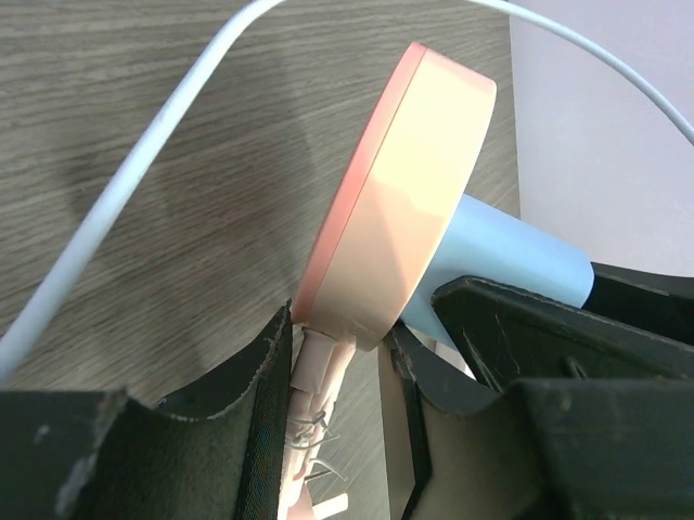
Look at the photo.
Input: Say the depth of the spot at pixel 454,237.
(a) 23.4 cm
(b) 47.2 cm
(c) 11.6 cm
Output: (c) 11.6 cm
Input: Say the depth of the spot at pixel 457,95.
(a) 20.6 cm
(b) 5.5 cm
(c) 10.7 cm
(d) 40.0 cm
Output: (c) 10.7 cm
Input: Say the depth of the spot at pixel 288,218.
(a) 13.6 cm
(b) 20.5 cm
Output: (b) 20.5 cm
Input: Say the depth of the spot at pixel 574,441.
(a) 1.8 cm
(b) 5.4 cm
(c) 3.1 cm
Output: (c) 3.1 cm
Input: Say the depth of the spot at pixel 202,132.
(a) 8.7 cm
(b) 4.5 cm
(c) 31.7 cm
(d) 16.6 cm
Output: (d) 16.6 cm
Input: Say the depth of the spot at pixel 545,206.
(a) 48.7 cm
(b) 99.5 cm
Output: (a) 48.7 cm
